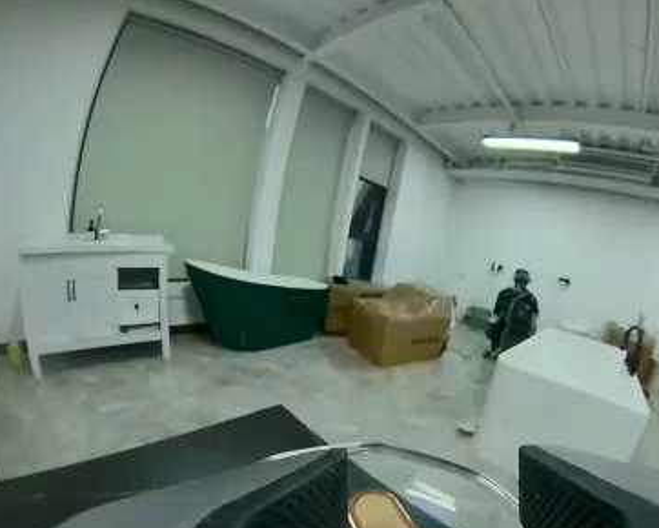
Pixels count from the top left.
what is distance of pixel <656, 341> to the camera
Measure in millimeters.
1700 mm.
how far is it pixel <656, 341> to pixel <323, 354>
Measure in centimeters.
398.6 cm.
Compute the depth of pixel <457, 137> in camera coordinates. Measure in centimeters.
373.3 cm.
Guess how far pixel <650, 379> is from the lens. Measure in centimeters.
157.1 cm.
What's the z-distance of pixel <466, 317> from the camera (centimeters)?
398.0 cm.
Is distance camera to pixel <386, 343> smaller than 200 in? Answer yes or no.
Yes.
